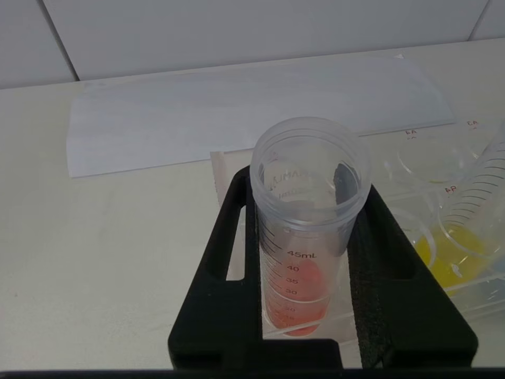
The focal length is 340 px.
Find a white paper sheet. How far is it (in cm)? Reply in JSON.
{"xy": [149, 122], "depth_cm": 26.6}
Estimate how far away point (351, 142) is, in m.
0.10
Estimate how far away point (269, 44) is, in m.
0.32
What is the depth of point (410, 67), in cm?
33.0
